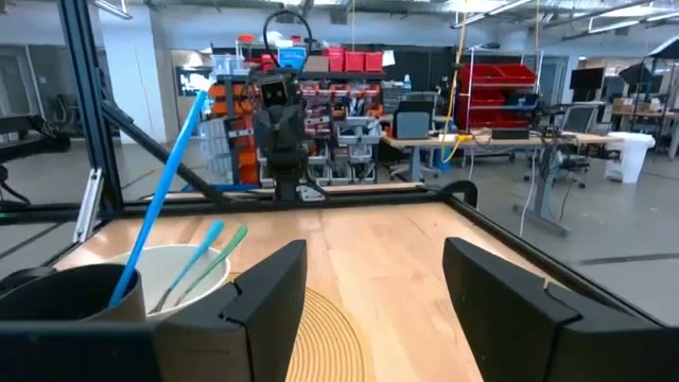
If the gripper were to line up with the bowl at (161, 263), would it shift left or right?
left
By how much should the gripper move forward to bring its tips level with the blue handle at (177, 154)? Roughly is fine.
about 0.14 meters
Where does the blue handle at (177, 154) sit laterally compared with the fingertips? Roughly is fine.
left 0.13 meters
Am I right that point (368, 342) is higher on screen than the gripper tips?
no
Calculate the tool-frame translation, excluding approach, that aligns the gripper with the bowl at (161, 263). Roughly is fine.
left 0.22 meters; down 0.16 meters
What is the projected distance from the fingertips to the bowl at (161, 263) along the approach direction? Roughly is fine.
about 0.25 meters
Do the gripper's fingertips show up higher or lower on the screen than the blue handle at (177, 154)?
lower
